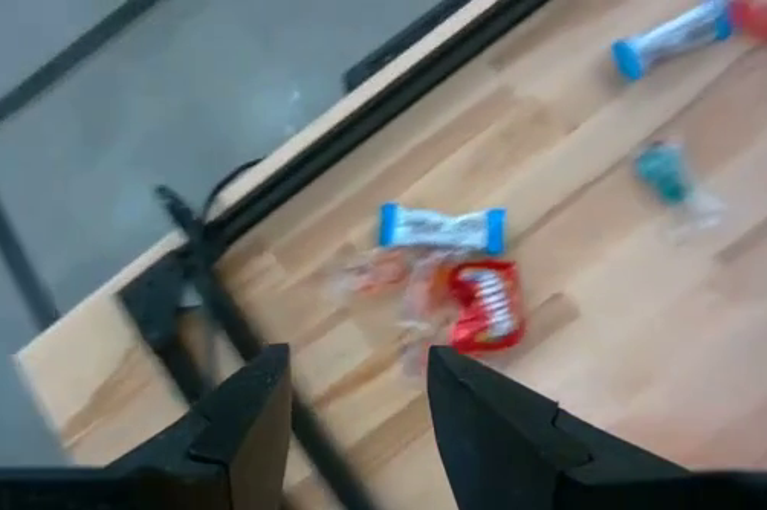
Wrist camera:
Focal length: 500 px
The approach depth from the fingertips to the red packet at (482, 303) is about 9 inches.
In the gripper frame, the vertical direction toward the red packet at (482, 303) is down.
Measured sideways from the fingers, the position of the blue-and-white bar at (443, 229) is 3 inches right.
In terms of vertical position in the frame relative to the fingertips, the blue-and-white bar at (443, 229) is further up.
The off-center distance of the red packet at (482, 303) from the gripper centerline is 4 inches right.
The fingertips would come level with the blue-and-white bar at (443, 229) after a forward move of 10 inches.
